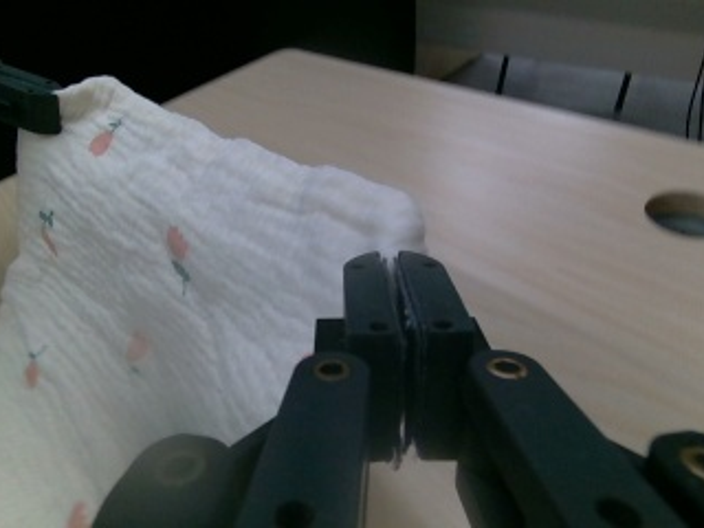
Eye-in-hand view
The scene depth at point (663, 207) is 308 mm.
A straight line from point (553, 163) to point (663, 207) would be 81 mm long.
From the lens, point (467, 146) is about 398 mm away.
